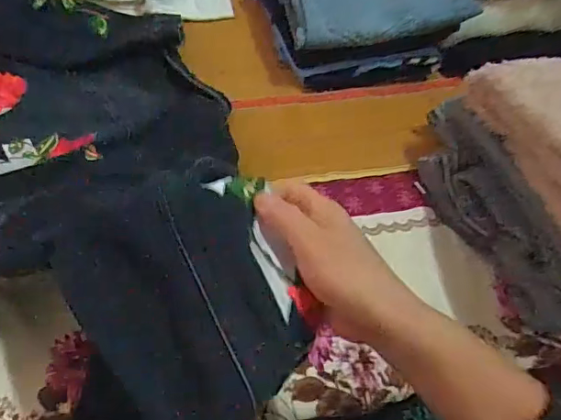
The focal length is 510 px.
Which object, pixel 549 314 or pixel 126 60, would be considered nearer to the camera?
pixel 549 314

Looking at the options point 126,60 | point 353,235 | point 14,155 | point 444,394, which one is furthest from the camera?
point 126,60

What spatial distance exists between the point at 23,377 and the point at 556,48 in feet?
2.571

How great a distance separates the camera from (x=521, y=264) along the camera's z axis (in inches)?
22.09

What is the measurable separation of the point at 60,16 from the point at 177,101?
24.8 cm

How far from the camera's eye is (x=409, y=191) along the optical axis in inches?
24.64

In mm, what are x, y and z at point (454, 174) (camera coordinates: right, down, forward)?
(200, -42, 633)

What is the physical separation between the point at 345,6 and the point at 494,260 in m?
0.383

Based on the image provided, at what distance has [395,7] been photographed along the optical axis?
0.716 metres

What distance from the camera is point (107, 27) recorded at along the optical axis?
70.0 cm

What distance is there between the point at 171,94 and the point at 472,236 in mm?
386

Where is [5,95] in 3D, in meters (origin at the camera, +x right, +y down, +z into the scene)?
(-0.333, -0.138, 0.576)

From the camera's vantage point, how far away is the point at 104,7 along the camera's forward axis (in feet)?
2.409

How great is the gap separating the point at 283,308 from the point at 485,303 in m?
0.319

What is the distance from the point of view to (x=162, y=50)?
2.216 ft

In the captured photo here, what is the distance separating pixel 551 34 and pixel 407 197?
0.352 metres

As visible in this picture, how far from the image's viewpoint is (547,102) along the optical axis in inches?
22.66

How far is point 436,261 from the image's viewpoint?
0.591m

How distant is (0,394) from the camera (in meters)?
0.402

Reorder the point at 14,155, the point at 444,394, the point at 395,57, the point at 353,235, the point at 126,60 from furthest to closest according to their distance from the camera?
1. the point at 395,57
2. the point at 126,60
3. the point at 14,155
4. the point at 353,235
5. the point at 444,394

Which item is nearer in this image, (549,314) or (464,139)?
(549,314)

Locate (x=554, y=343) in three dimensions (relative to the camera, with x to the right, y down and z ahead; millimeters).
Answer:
(269, 134, 556)
